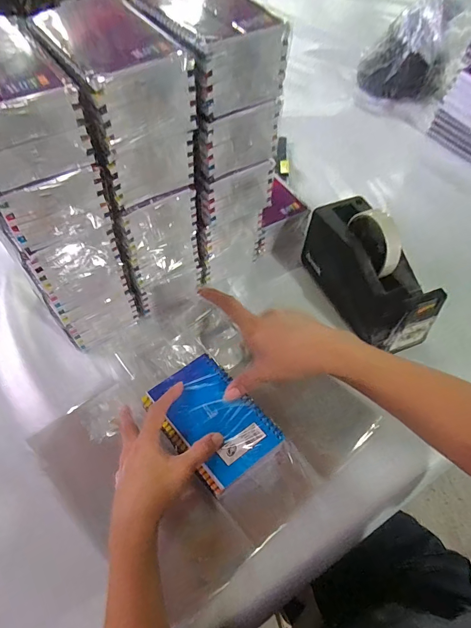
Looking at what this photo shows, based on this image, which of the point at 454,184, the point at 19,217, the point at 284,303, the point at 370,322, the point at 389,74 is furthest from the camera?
the point at 389,74

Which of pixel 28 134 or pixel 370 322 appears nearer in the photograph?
pixel 28 134

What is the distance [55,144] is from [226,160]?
0.172m

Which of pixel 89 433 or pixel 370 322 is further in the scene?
pixel 370 322

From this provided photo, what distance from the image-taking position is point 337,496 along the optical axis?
38.0cm

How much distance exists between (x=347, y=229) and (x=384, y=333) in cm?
13.9

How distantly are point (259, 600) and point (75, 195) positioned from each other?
40.9 cm

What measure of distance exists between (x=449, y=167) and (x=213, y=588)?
776 mm

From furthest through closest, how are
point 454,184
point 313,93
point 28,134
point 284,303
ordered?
point 313,93 → point 454,184 → point 284,303 → point 28,134

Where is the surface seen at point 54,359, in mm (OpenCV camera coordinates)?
(-236, 61, 472)

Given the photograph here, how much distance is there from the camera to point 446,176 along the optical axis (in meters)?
0.740

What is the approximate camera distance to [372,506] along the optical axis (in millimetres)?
380

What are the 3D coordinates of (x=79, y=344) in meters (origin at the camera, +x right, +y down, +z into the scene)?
(-0.199, 0.042, 0.467)

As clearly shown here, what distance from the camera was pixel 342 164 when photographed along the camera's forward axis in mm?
788

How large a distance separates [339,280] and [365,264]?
47 mm

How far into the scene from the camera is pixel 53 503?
0.351m

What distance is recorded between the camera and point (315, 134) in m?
0.811

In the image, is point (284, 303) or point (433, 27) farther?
point (433, 27)

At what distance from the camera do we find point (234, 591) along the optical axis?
12.48 inches

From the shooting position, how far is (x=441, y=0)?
75.4cm

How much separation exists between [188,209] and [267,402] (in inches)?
9.32

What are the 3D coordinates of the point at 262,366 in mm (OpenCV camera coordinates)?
(26, 55, 372)

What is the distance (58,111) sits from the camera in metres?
0.301
